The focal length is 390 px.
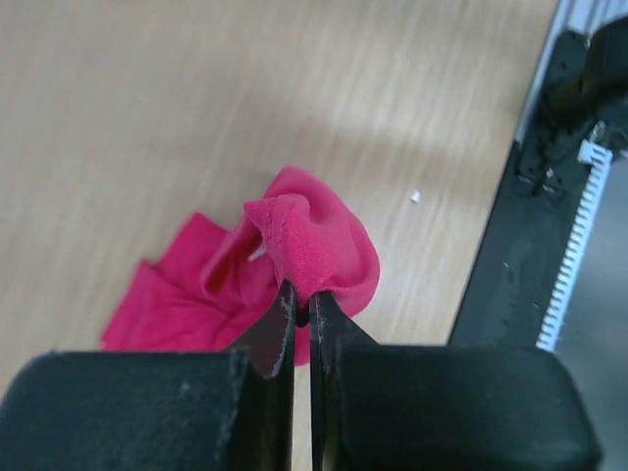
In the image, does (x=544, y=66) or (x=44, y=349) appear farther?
(x=544, y=66)

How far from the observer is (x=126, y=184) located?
443mm

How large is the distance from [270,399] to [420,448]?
2.5 centimetres

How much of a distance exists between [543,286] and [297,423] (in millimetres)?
481

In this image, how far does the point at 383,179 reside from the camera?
0.466 meters

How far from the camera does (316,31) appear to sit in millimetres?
466

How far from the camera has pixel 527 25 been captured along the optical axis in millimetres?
488

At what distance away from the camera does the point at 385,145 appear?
0.468 meters

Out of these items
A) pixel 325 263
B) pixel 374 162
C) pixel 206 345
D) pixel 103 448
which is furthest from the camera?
pixel 374 162

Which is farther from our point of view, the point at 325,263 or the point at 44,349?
the point at 44,349

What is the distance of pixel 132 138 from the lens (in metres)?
0.445

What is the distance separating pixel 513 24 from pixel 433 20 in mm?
106

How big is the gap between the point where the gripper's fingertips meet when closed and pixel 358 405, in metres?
0.116

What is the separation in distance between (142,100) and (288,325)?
44.1 centimetres

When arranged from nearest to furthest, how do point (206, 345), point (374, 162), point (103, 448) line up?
point (103, 448)
point (206, 345)
point (374, 162)

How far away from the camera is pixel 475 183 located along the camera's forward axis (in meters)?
0.475

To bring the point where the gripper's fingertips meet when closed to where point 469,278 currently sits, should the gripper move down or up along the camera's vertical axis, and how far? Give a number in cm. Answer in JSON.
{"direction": "down", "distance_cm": 3.1}

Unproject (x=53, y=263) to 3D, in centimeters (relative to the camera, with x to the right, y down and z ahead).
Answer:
(-29.7, 2.9, 43.3)

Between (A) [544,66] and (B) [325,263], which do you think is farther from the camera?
(A) [544,66]

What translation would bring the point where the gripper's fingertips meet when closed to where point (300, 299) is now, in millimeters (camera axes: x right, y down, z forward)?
(-1, 2, -27)

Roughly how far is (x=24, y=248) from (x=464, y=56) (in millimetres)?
573

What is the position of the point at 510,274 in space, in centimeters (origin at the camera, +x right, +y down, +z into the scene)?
(24.1, 4.5, 47.1)

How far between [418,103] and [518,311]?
0.283m

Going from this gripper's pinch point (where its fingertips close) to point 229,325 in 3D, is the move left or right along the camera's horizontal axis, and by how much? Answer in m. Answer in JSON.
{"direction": "left", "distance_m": 0.092}

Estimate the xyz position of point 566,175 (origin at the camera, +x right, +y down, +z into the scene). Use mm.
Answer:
(314, -78, 475)

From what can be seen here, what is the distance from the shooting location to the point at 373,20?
0.472 metres

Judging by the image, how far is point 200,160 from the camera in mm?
450
